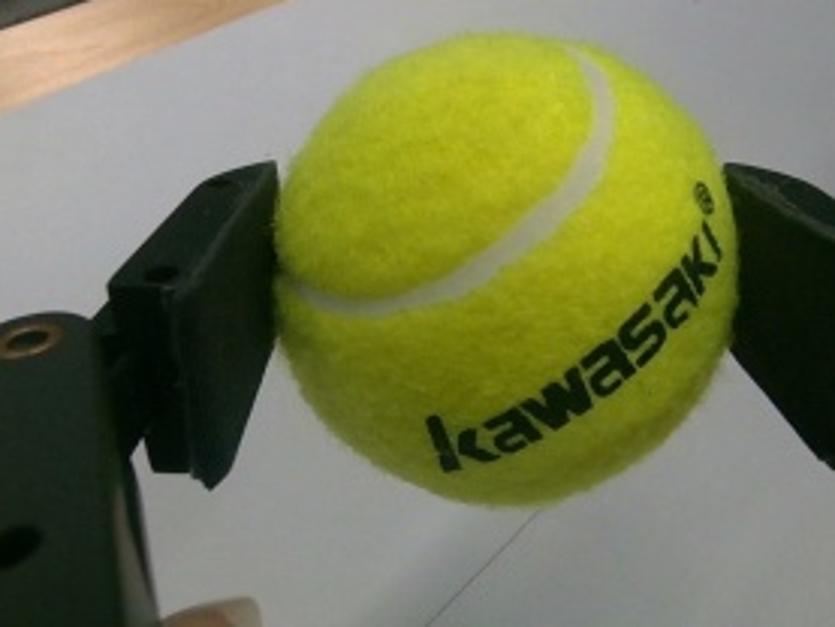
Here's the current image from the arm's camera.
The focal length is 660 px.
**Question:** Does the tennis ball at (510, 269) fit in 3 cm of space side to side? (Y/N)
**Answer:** N.

